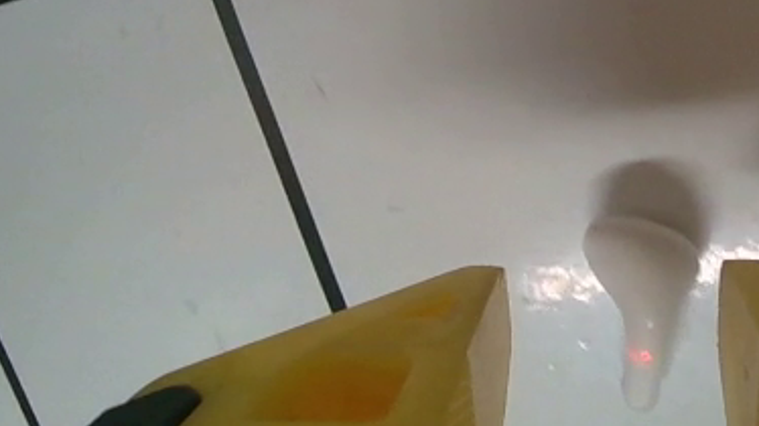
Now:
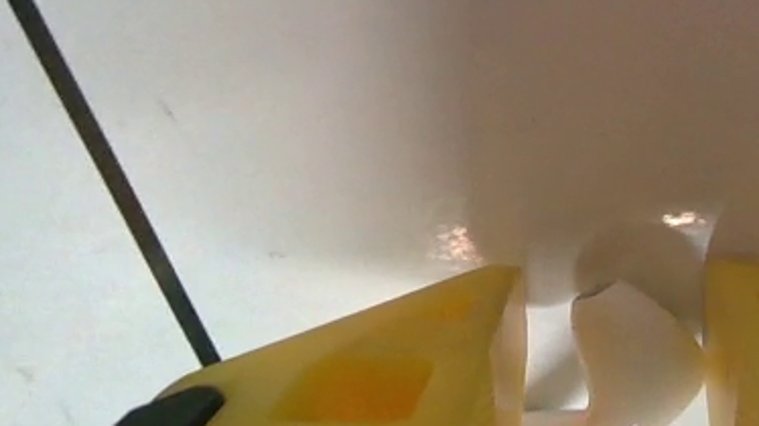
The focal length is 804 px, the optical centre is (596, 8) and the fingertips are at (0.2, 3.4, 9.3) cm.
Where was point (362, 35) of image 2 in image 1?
[462, 32]
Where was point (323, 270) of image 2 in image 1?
[429, 221]
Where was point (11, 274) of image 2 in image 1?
[189, 222]
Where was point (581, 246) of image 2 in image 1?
[625, 189]
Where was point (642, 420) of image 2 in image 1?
[672, 334]
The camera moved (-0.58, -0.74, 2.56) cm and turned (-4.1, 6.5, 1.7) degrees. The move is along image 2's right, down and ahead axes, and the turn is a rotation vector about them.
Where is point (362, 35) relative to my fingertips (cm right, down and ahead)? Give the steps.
Match in image 1: (462, 32)
Lens distortion: small
With the camera's turn undone = (462, 32) rotated by (4.1, -6.5, -1.7) degrees = (366, -20)
Disparity in y = -20 - 35 = -55 px
Pixels from centre = -20 - 8 = -28 px
Depth = (focal length × move down - pixels from centre × move ahead) / disparity = (804 × (-0.74) - (-28) × 2.56) / (-55) = (-594.96 - (-71.68)) / (-55) = -523.28 / (-55) = 9.5 cm
Right of the camera = (x - centre x) × depth / focal length = (362 - 596) × 9.5 / 804 = -2.8 cm
Down from the camera = (y - centre y) × depth / focal length = (35 - 8) × 9.5 / 804 = 0.3 cm
Offset = (right, down, depth) - fingertips = (-2.8, 0.3, 9.5) - (0.2, 3.4, 9.3) = (-3.0, -3.1, 0.2) cm
If I closed now, would that point be between the fingertips? no
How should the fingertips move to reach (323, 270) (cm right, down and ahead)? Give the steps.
Match in image 1: (429, 221)
Lens distortion: small
With the camera's turn undone = (429, 221) rotated by (4.1, -6.5, -1.7) degrees = (341, 172)
Disparity in y = 172 - 270 = -98 px
Pixels from centre = 172 - 8 = 164 px
Depth = (focal length × move down - pixels from centre × move ahead) / disparity = (804 × (-0.74) - 164 × 2.56) / (-98) = (-594.96 - 419.84) / (-98) = -1014.8 / (-98) = 10.4 cm
Right of the camera = (x - centre x) × depth / focal length = (323 - 596) × 10.4 / 804 = -3.5 cm
Down from the camera = (y - centre y) × depth / focal length = (270 - 8) × 10.4 / 804 = 3.4 cm
Offset = (right, down, depth) - fingertips = (-3.5, 3.4, 10.4) - (0.2, 3.4, 9.3) = (-3.7, 0.0, 1.1) cm
If I closed now, would that point be between the fingertips? maybe
